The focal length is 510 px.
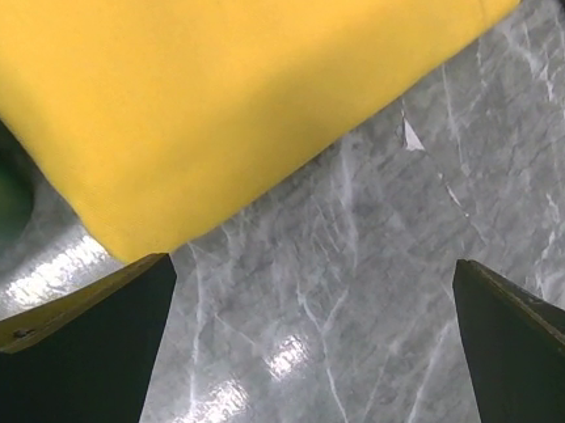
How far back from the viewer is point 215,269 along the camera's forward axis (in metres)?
0.284

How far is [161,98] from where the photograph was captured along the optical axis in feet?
0.795

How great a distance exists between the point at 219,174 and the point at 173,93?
43mm

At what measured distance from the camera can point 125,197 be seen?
9.46 inches

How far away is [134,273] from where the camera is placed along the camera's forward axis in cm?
12.9

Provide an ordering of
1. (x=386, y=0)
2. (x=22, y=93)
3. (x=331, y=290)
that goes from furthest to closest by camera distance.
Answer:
(x=331, y=290) → (x=386, y=0) → (x=22, y=93)

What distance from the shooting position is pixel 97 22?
0.774 ft

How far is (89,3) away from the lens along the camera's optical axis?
23.4 cm

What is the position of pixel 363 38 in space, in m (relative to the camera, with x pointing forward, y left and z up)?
(0.255, -0.041, 0.087)

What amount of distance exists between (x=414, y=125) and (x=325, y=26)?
8.1 cm

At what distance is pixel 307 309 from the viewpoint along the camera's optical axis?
0.292 meters

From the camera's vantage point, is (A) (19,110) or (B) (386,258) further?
(B) (386,258)

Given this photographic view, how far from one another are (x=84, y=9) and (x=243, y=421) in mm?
225

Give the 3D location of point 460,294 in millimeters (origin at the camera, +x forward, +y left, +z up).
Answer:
(139, -50, -23)

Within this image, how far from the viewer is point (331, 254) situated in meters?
0.292

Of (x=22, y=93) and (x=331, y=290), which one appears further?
(x=331, y=290)

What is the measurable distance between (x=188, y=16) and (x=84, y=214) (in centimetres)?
10.2

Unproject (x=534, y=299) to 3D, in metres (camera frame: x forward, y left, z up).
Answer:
(0.105, -0.054, -0.019)

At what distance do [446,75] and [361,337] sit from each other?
162 mm

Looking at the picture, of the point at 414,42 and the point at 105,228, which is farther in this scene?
the point at 414,42

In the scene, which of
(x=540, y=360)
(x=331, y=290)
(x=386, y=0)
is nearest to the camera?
(x=540, y=360)

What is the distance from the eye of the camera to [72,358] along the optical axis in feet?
0.321

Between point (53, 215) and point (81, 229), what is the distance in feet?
0.051
